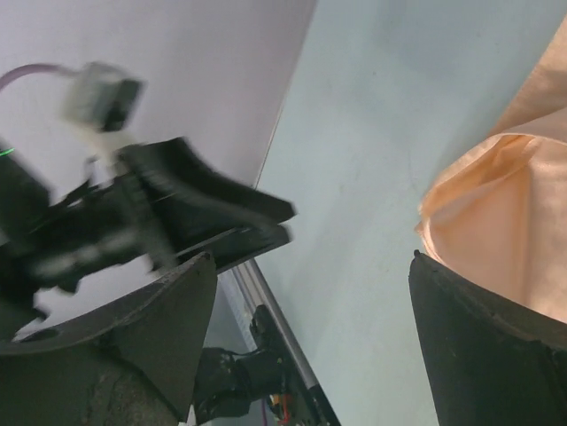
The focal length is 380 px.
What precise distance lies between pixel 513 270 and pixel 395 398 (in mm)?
196

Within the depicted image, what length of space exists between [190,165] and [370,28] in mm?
225

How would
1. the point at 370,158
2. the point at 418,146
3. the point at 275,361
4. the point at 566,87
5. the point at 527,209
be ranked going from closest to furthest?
the point at 566,87
the point at 527,209
the point at 418,146
the point at 370,158
the point at 275,361

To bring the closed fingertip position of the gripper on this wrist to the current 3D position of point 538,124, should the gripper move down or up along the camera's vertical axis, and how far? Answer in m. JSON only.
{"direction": "up", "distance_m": 0.077}

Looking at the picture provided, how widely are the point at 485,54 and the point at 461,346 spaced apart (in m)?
0.262

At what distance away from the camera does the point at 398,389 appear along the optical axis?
1.245 ft

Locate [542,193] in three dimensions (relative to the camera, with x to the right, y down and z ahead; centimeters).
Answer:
(17.8, -1.3, 24.6)

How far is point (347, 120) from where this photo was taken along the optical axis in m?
0.417

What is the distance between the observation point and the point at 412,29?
0.332 metres

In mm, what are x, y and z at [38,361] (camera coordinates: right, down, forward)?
(-34, 21, 56)

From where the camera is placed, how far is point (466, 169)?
295mm

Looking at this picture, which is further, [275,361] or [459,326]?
[275,361]

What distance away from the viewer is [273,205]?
32.8cm

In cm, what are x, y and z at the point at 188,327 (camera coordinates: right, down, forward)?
(-2.8, 3.4, 11.6)

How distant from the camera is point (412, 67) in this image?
33.6cm

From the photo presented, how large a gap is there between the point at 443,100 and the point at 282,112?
0.267 m

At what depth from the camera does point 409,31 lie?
1.097 ft

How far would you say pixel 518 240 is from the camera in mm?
262

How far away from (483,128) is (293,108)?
27.9cm

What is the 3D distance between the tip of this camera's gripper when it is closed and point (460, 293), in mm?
64

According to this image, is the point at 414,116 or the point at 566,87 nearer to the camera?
the point at 566,87

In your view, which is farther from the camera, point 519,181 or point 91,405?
point 519,181

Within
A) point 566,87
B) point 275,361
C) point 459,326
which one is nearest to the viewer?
point 459,326

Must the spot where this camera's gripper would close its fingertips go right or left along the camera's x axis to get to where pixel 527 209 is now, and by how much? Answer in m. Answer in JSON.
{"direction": "right", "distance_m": 0.162}

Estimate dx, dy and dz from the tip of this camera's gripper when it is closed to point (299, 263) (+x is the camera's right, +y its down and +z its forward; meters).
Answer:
(0.012, 0.051, 0.375)

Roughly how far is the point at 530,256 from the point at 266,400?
0.431 meters

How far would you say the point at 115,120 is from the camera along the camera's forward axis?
0.945 ft
